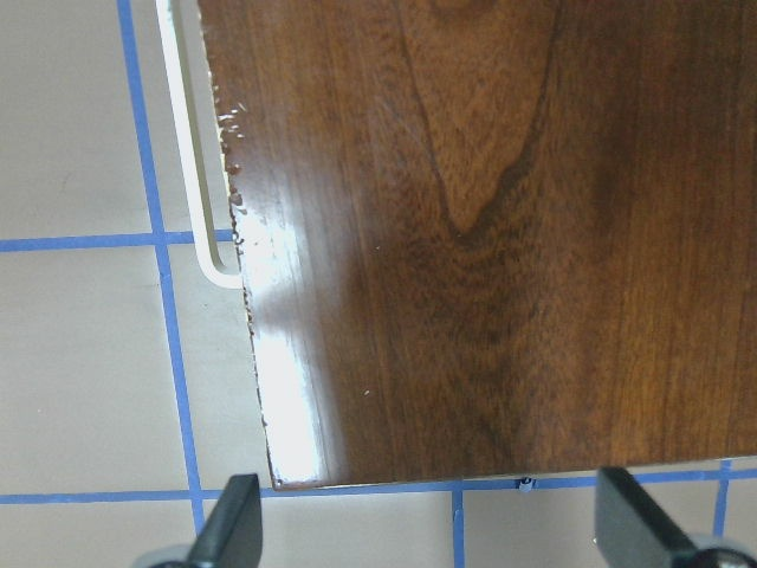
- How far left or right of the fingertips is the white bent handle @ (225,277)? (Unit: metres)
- About 0.099 m to the left.
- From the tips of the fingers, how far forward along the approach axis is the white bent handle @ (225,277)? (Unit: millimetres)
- Estimated 146 mm.
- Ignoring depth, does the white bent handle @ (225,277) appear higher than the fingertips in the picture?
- Yes.
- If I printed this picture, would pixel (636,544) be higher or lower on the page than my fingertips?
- In the picture, pixel (636,544) appears lower than the fingertips.
